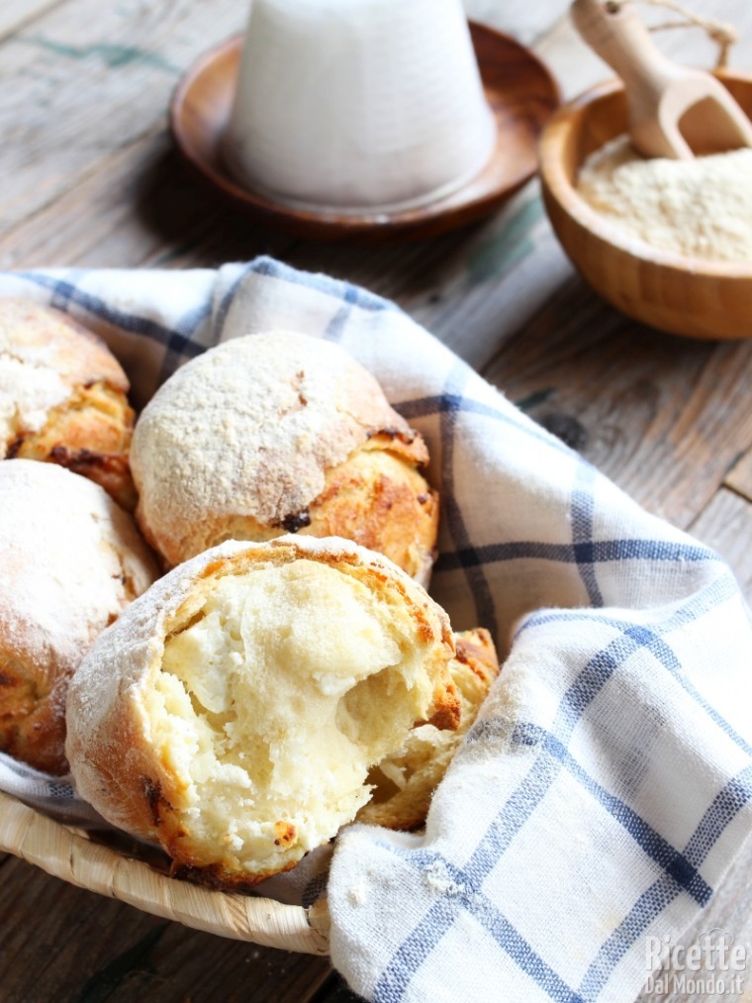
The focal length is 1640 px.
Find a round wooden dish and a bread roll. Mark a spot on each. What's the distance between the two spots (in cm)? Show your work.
Round wooden dish: pixel (462, 207), depth ≈ 62.8 cm
Bread roll: pixel (255, 701), depth ≈ 38.3 cm
Difference in the image plane ≈ 17.1 cm
Depth difference = 62.8 - 38.3 = 24.5 cm
Distance = √(difference in the image plane² + depth difference²) = √(17.1² + 24.5²) = 29.9 cm
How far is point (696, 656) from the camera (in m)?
0.416
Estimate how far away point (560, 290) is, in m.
0.642
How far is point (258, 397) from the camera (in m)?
0.454
